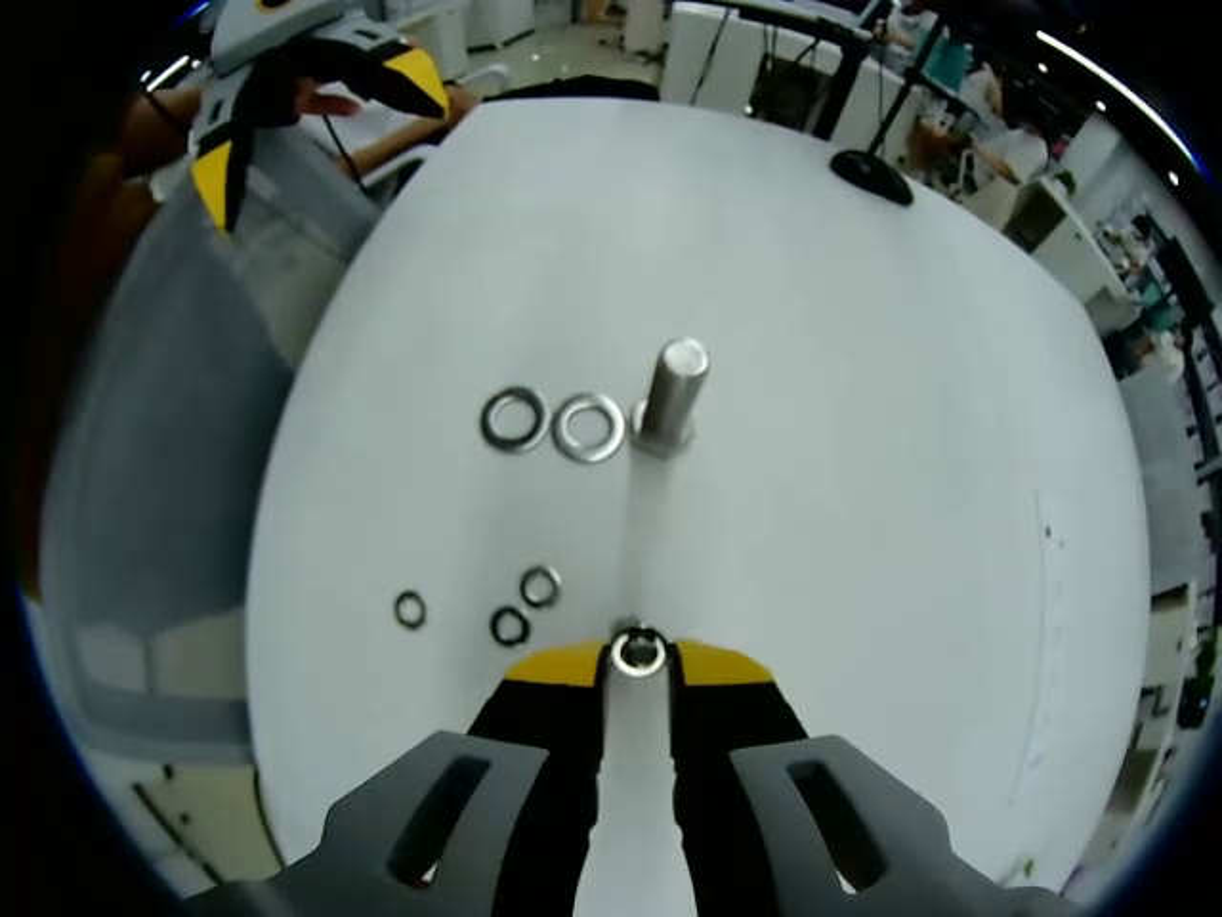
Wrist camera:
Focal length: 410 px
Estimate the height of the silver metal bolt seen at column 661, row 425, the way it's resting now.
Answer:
6.6 centimeters
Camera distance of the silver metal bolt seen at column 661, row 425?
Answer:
17.3 centimeters
